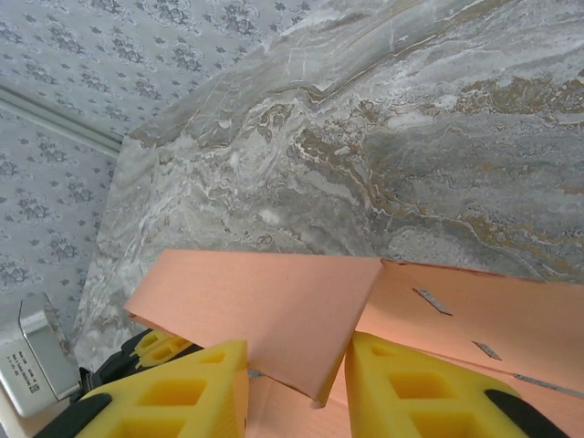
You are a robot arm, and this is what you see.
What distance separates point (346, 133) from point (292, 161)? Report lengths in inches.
2.5
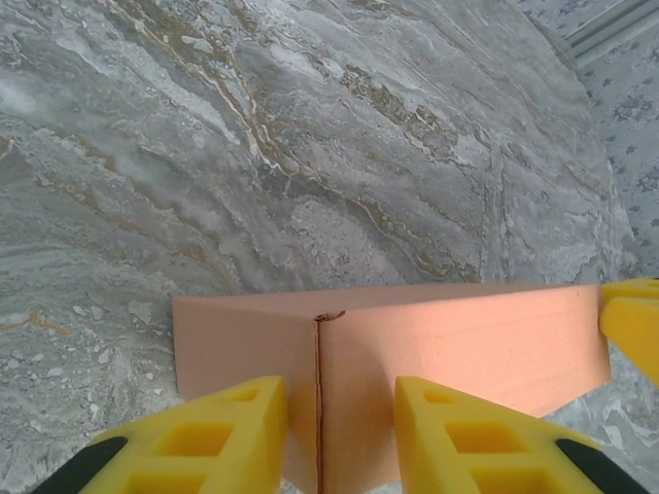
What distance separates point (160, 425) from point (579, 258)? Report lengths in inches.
18.0
